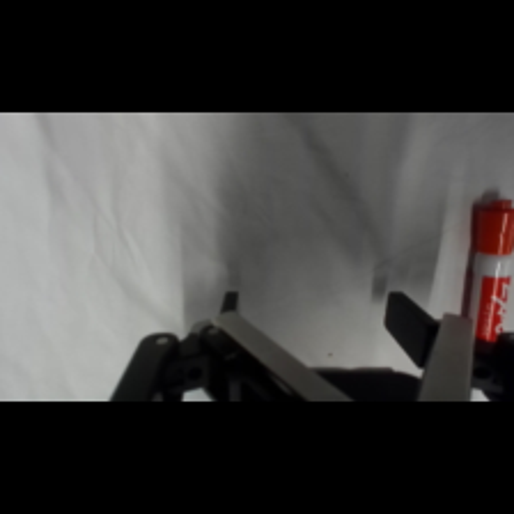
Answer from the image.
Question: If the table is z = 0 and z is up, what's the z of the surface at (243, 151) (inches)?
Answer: Around 0 inches.

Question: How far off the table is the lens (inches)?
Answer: Around 7 inches.

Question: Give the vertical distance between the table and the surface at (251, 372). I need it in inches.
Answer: Around 4 inches.

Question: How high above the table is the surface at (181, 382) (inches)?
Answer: Around 3 inches.

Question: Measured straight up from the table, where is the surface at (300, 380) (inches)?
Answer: Around 4 inches.

